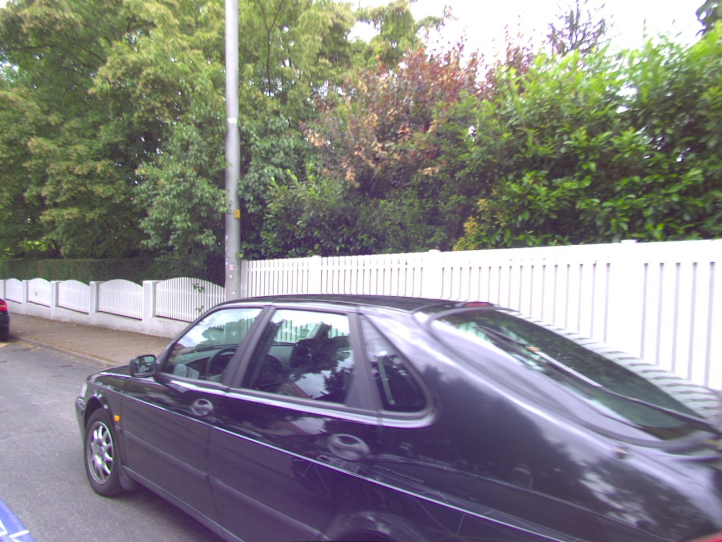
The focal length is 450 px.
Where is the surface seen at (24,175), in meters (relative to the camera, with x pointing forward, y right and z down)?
(11.28, -8.74, -2.40)

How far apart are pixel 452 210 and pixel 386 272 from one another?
3.94 ft

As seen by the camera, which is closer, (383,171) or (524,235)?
(524,235)

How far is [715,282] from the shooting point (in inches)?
160

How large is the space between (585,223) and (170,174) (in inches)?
254

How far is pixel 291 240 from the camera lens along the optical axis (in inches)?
308

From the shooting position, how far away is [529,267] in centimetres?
508

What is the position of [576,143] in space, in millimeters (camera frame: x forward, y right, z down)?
(4981, 2327, -1341)

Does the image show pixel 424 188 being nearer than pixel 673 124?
No

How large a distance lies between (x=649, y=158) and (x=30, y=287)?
2043 cm

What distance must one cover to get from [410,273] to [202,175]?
163 inches

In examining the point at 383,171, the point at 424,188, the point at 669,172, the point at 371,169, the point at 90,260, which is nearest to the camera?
the point at 669,172

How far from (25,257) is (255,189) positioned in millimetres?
19125

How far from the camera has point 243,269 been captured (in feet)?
27.2

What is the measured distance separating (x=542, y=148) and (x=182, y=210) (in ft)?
18.8

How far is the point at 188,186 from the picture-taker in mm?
7550

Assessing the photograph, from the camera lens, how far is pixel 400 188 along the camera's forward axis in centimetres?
635

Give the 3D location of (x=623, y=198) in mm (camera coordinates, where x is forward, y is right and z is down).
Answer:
(4751, 2692, -726)

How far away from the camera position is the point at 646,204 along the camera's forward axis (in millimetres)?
4561

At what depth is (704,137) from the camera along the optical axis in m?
4.49

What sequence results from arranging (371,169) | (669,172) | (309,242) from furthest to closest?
(309,242), (371,169), (669,172)

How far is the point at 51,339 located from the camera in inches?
406

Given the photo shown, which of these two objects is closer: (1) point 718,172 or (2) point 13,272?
(1) point 718,172
